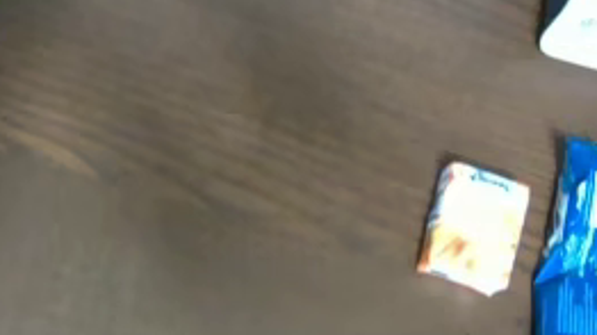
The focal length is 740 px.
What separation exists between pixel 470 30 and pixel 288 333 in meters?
0.265

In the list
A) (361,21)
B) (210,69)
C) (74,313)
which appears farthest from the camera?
(361,21)

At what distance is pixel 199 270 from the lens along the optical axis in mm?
463

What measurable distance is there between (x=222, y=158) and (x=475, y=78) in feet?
0.642

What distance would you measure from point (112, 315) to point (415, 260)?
0.201 meters

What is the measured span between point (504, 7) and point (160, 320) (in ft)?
1.135

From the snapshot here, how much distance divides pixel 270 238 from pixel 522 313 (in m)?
0.175

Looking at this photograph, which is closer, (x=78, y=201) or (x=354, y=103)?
(x=78, y=201)

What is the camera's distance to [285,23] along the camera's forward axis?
53.9cm

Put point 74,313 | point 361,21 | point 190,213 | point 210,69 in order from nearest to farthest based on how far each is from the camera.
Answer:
1. point 74,313
2. point 190,213
3. point 210,69
4. point 361,21

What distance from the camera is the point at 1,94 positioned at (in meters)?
0.471

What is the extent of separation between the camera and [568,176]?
526mm

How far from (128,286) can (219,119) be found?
0.423 ft

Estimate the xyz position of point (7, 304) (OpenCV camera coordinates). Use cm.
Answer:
(-17.7, 8.3, 42.6)

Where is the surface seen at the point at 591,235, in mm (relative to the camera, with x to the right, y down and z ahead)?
(186, 46, 504)

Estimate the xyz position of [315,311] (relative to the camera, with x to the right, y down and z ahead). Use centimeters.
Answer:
(1.0, 9.2, 47.2)

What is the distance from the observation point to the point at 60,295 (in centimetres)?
43.6

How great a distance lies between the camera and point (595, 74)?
1.921 feet

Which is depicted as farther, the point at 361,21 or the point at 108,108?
the point at 361,21

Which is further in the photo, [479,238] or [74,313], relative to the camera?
[479,238]

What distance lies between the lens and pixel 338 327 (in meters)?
0.472

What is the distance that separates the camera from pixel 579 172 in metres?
0.523

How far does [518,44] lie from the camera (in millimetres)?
578
